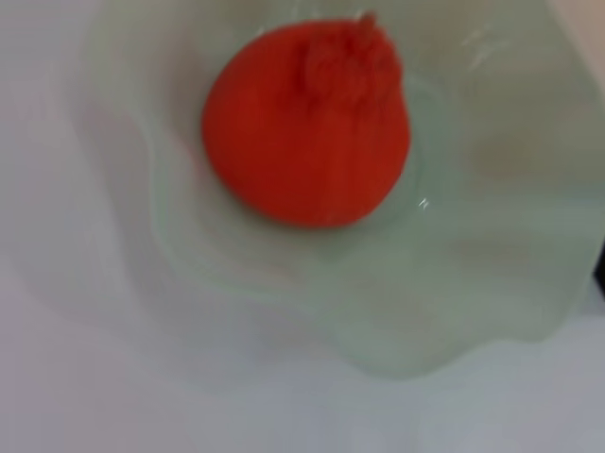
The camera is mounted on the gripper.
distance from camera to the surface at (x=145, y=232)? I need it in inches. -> 8.8 inches
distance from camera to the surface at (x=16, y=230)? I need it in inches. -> 8.2 inches
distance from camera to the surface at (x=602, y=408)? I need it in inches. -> 11.1 inches
